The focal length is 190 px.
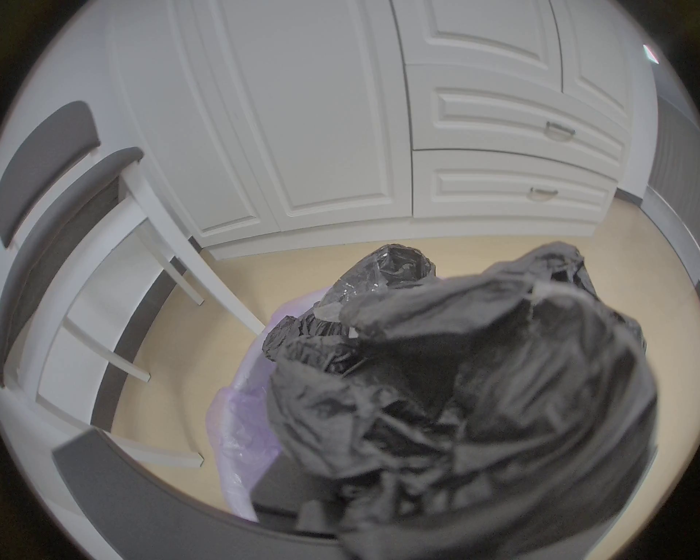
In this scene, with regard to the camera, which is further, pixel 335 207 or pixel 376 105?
pixel 335 207

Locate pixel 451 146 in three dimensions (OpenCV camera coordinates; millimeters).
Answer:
(227, -300, 337)

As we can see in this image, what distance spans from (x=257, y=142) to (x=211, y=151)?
15.0cm

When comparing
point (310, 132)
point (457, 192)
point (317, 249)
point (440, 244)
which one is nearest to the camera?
point (310, 132)

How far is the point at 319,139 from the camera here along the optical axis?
1.199 ft

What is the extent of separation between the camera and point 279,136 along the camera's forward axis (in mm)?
357

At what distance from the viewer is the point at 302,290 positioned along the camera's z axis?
1.679ft

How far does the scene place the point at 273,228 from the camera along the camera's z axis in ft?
1.864

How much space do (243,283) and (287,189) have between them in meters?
0.336

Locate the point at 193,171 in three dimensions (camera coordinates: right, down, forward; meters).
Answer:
(-0.464, -0.322, 0.412)

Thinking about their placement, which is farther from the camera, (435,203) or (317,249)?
(317,249)

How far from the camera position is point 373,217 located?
51.3 cm

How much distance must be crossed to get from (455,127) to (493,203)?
23.6 centimetres

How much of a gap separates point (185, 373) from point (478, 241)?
935 millimetres

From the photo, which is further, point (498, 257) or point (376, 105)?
point (498, 257)

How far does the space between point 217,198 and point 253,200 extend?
131mm

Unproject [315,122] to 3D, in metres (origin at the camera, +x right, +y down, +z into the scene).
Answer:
(-0.073, -0.342, 0.335)

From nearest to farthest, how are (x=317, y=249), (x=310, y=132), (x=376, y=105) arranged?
(x=376, y=105)
(x=310, y=132)
(x=317, y=249)

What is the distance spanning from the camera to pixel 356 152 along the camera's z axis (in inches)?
15.11

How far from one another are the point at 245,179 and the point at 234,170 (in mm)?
40

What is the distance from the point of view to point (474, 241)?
0.508 meters

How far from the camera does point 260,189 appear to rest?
1.532ft

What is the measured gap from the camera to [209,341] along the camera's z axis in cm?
44.3
